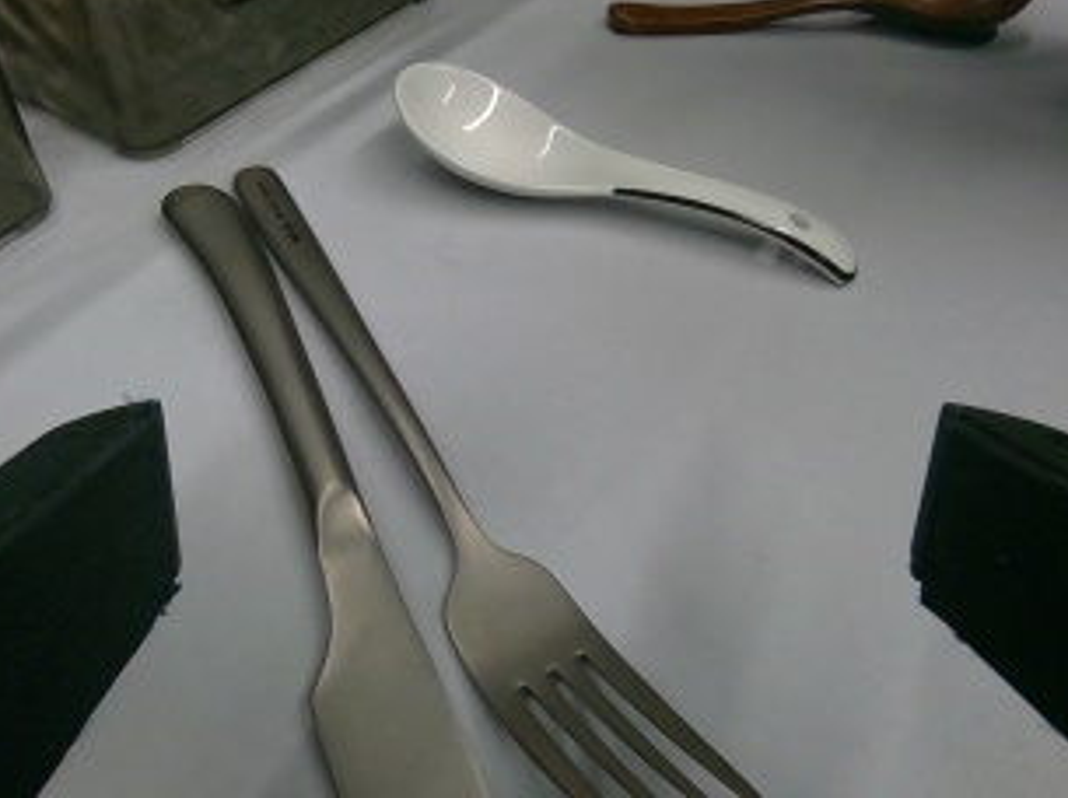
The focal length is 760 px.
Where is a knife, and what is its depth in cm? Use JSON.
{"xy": [330, 572], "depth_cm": 13.7}
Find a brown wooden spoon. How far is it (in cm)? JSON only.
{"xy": [856, 1], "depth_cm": 30.1}
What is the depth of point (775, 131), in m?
0.252
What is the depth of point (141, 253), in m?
0.190
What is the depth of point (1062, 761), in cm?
12.7
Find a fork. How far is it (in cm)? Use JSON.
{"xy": [505, 617], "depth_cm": 13.4}
